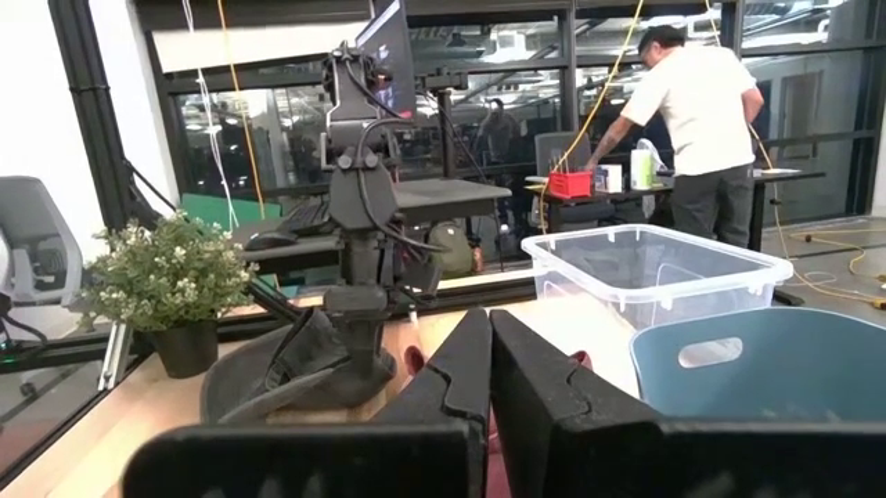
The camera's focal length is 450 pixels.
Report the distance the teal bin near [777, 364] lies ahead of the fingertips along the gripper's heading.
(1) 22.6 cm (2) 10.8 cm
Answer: 1
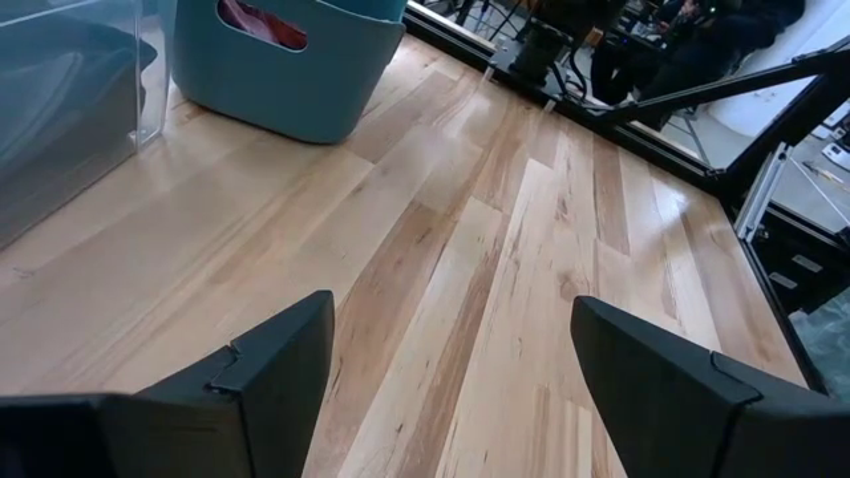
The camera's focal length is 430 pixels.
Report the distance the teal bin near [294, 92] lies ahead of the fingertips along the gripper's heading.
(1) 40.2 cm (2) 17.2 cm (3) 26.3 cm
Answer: 3
